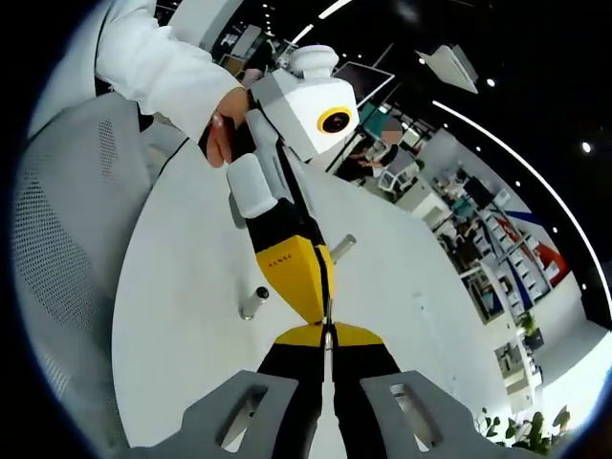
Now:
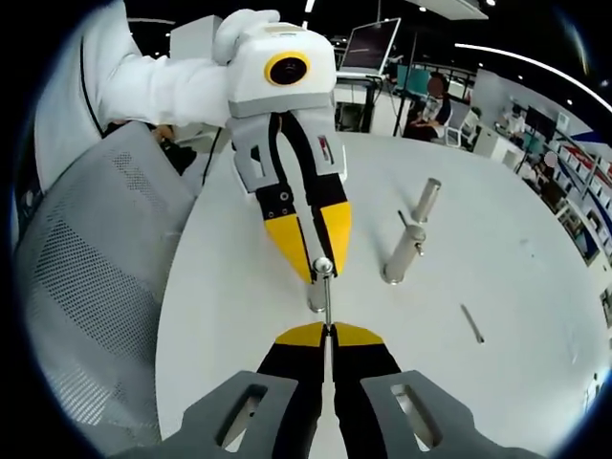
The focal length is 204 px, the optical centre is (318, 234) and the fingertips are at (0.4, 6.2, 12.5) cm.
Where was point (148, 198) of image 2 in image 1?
[114, 175]
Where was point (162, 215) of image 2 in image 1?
[121, 197]
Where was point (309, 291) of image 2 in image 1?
[244, 301]
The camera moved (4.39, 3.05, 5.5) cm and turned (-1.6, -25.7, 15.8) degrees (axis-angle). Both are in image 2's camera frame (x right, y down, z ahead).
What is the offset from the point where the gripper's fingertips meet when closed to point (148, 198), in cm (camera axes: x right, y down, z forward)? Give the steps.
Match in image 1: (114, 175)
Lens distortion: too large to triangulate
Depth ≈ 19.7 cm
Right of the camera ≈ -22.6 cm
Down from the camera ≈ -4.7 cm
From the fingertips = (right, down, depth) - fingertips = (-22.6, -4.7, 19.7) - (0.4, 6.2, 12.5) = (-23.0, -10.9, 7.2) cm
Is that point where the fingertips would close? no
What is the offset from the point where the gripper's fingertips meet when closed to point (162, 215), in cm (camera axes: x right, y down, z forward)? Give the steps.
Match in image 1: (121, 197)
Lens distortion: too large to triangulate
Depth ≈ 21.8 cm
Right of the camera ≈ -21.5 cm
Down from the camera ≈ -2.5 cm
From the fingertips = (right, down, depth) - fingertips = (-21.5, -2.5, 21.8) - (0.4, 6.2, 12.5) = (-21.9, -8.7, 9.3) cm
Is that point where the fingertips would close? no
